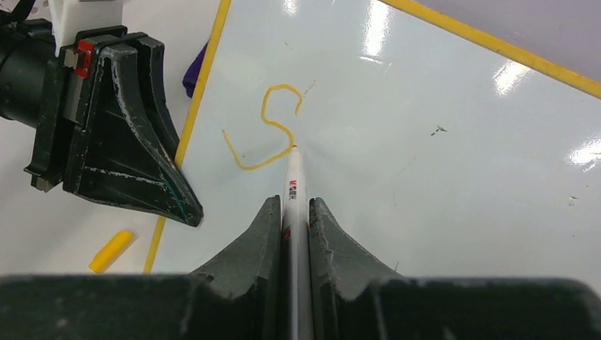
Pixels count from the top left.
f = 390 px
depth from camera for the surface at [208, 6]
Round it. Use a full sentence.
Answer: The surface at [208, 6] appears at a camera distance of 0.50 meters.
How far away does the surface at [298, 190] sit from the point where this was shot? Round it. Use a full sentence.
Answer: Relative to the camera, the surface at [298, 190] sits at a depth of 0.16 meters.
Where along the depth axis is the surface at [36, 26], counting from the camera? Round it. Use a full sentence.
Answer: The surface at [36, 26] has a depth from the camera of 0.23 meters.
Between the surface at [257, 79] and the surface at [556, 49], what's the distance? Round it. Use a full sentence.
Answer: A string stretched from the surface at [257, 79] to the surface at [556, 49] would measure 0.51 meters.
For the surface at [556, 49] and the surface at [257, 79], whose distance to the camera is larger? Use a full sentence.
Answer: Between the surface at [556, 49] and the surface at [257, 79], the greater distance from the camera belongs to the surface at [556, 49].
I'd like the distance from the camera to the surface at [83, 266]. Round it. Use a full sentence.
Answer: The distance between the lens and the surface at [83, 266] is 0.33 meters.
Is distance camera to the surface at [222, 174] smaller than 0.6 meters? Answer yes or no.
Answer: Yes.
